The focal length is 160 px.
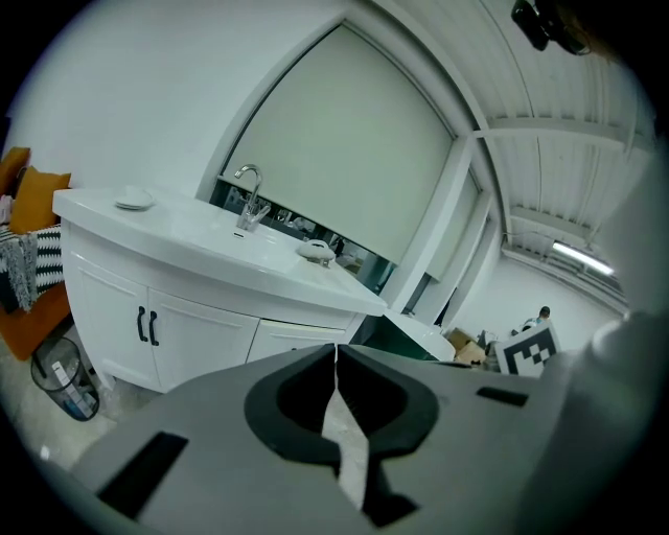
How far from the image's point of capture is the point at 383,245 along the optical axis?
134.4cm

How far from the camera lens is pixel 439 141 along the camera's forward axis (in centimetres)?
118.9

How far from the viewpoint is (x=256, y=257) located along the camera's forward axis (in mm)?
426

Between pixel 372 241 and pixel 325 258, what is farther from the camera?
pixel 372 241

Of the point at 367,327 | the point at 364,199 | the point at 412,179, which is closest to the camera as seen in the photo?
the point at 367,327

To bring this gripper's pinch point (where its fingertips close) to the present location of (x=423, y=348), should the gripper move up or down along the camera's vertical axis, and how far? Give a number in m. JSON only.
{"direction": "down", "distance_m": 0.335}

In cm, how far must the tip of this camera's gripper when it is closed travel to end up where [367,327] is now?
93.0

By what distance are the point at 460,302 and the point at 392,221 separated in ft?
7.566

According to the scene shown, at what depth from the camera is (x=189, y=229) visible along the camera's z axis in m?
0.329

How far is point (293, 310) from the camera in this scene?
426 millimetres

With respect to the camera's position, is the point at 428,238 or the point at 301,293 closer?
the point at 301,293

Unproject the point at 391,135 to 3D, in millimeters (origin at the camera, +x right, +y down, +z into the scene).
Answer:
(455, -1056, 998)

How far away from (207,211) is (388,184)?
1.224 metres

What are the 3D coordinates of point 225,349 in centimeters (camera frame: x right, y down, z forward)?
(-32.1, 24.2, 38.0)

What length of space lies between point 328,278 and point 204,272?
0.407m

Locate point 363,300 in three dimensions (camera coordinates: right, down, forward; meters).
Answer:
(0.089, 0.101, 0.471)

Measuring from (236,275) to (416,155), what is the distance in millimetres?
1636

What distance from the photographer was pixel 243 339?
39.2 centimetres

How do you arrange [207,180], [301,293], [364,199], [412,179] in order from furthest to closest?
[412,179] > [364,199] > [207,180] > [301,293]

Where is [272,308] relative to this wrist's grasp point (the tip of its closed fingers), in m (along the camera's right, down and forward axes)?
(-0.173, 0.057, 0.288)

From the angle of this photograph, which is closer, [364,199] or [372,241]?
[364,199]

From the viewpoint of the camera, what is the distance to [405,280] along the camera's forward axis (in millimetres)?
1412

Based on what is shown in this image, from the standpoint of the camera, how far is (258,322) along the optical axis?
397 mm

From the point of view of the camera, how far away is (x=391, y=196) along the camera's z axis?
3.943ft

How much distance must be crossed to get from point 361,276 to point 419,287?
0.966 meters

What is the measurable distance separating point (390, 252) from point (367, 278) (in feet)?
1.677

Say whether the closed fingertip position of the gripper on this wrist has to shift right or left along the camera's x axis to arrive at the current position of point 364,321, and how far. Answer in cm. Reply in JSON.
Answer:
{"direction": "right", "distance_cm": 18.6}
